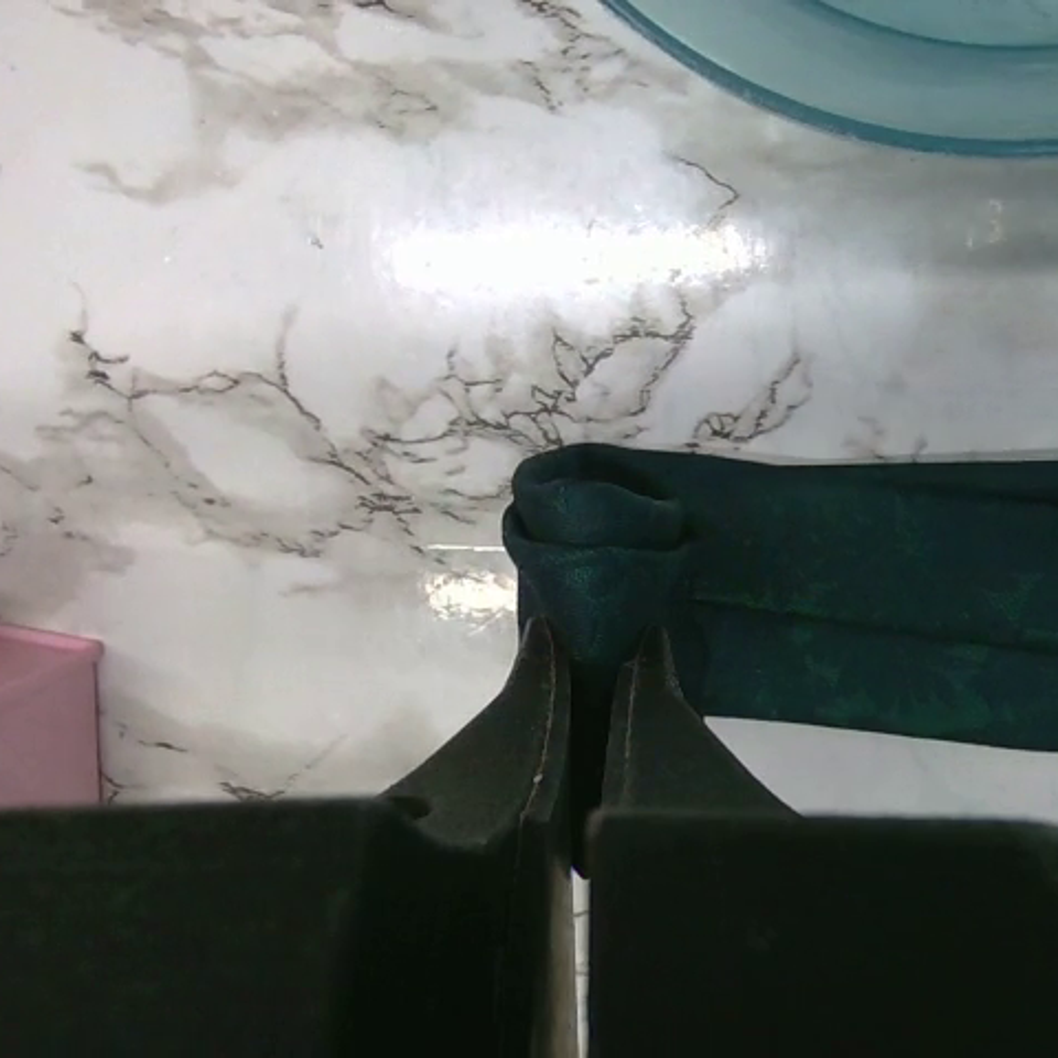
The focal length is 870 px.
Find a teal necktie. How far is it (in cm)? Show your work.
Position in the image: (968, 600)
Opposite edges: (931, 738), (935, 467)
Span in the image = sqrt((935 - 931)**2 + (738 - 467)**2) = 271 px
Actual span ~ 5.9 cm
Depth = focal length * actual span / span in the image = 870 * 5.9 / 271 = 18.9 cm
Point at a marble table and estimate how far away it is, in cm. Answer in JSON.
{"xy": [263, 331], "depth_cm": 19.7}
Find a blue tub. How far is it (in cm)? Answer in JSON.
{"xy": [990, 100], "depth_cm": 16.5}
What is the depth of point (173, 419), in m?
0.206
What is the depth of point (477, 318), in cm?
18.9
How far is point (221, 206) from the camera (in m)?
0.192
